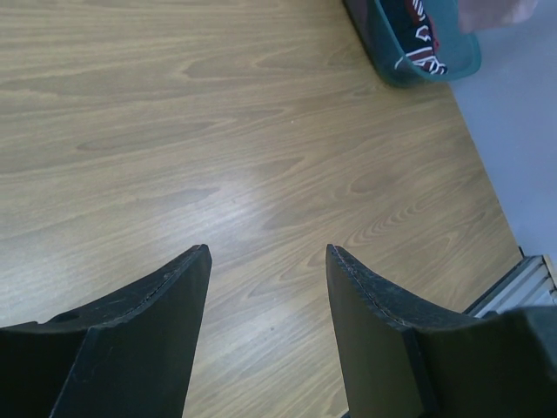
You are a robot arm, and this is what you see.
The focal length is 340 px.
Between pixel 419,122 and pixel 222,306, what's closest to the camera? pixel 222,306
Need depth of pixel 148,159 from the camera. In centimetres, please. 37.2 cm
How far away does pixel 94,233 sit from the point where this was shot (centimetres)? 33.1 cm
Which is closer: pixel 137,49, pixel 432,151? pixel 137,49
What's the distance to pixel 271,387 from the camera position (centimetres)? 38.2 cm
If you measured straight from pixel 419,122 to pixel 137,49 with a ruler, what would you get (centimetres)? 48.1 cm
